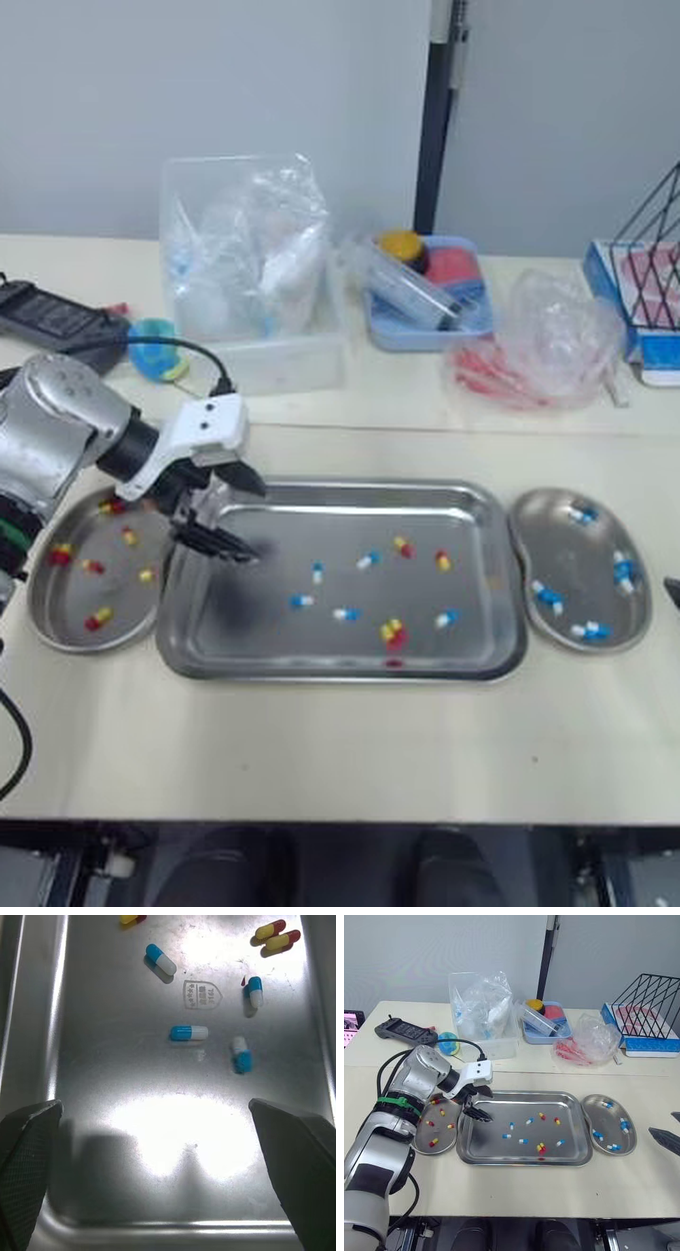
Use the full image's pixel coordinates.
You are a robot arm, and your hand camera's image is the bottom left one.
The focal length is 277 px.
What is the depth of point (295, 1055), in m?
0.152
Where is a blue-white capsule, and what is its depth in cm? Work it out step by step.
Position in the image: (188, 1032)
Opposite edges: (169, 1033), (208, 1033)
Span in pixels = 208 − 169 = 39 px
Actual span ≈ 2.1 cm
Distance = focal length × actual span / span in pixels = 277 × 2.1 / 39 = 14.9 cm
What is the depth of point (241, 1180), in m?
0.133
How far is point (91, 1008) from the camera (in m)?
0.153
